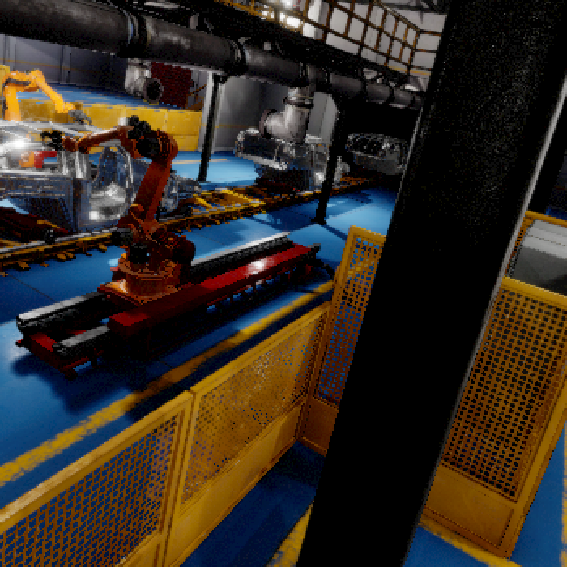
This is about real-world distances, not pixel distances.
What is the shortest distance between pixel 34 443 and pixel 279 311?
13.4 ft

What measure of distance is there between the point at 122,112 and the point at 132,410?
13047mm

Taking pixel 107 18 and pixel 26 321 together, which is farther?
pixel 26 321

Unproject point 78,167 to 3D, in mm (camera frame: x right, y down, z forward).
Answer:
(-3044, -1744, 7452)

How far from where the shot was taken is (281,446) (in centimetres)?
506

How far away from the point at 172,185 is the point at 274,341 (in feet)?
20.8

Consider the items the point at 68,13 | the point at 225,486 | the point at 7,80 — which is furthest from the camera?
the point at 7,80

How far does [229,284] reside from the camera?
696cm

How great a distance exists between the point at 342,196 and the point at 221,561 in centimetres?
1422

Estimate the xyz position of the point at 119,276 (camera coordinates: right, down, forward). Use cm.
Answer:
(-214, -13, 672)

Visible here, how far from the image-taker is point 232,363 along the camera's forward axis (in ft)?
11.6

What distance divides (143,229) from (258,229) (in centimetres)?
550

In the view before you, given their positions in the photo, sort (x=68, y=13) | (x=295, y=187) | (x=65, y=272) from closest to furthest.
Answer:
(x=68, y=13), (x=65, y=272), (x=295, y=187)

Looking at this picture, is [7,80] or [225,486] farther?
[7,80]

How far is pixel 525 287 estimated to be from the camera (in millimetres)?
3961

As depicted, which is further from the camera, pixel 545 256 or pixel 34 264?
pixel 34 264

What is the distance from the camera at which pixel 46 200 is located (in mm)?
7694

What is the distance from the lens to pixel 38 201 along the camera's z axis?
787 centimetres

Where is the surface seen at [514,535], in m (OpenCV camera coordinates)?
(1.87, 2.00, 4.55)

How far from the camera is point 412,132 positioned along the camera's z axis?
2717cm

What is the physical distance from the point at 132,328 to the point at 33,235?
348 cm

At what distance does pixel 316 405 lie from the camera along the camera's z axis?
5.14 m

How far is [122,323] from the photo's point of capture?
5.44 meters
